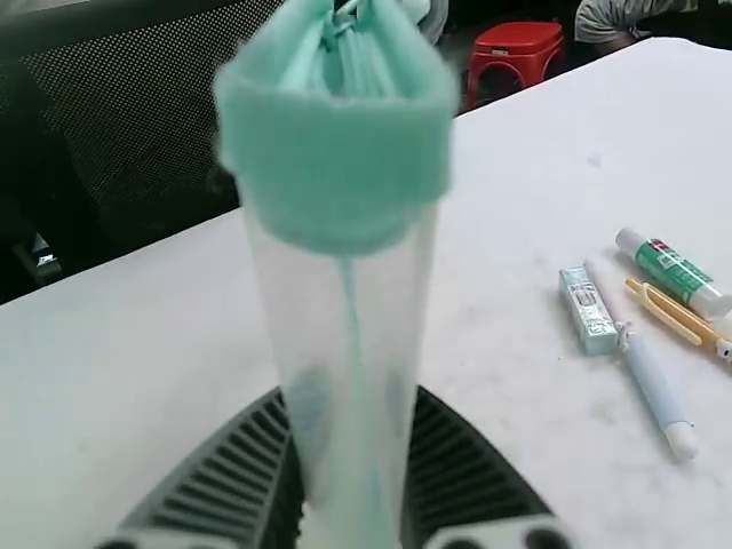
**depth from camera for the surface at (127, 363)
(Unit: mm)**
341 mm

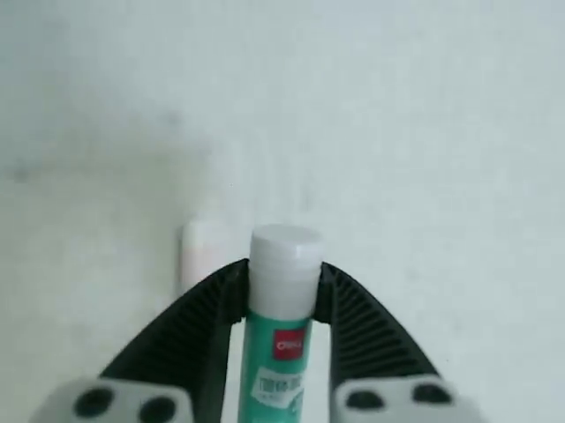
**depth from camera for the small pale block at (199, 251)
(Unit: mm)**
197 mm

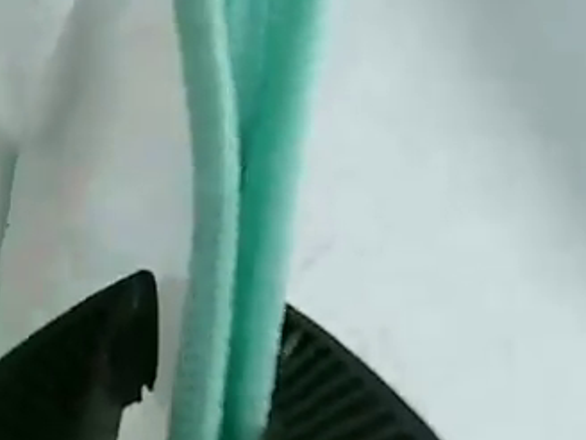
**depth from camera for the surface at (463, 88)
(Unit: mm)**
368 mm

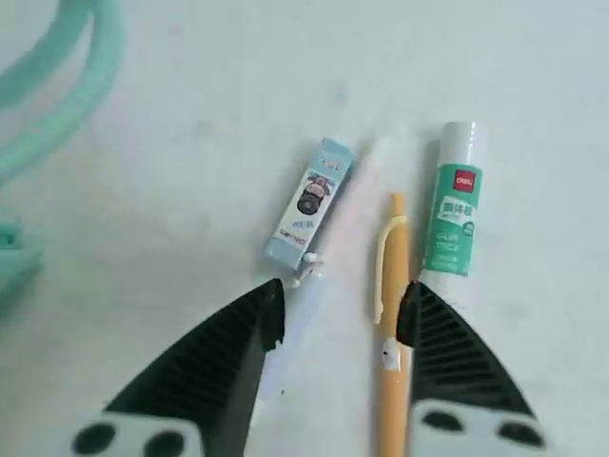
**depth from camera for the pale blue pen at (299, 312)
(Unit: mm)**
189 mm

